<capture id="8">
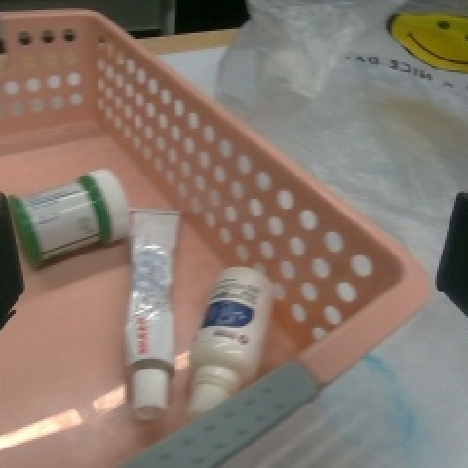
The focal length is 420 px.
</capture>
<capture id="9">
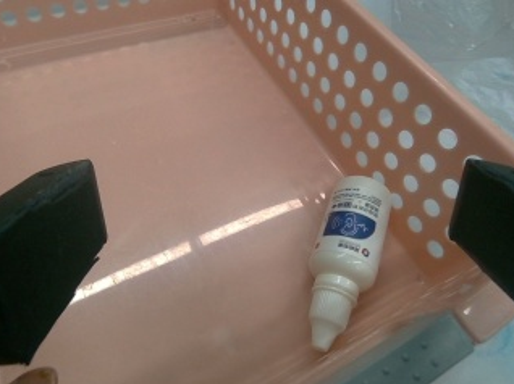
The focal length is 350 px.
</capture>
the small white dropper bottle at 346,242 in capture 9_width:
2.9 centimetres
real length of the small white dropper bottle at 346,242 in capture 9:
8.2 centimetres
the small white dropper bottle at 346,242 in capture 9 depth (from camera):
15.3 centimetres
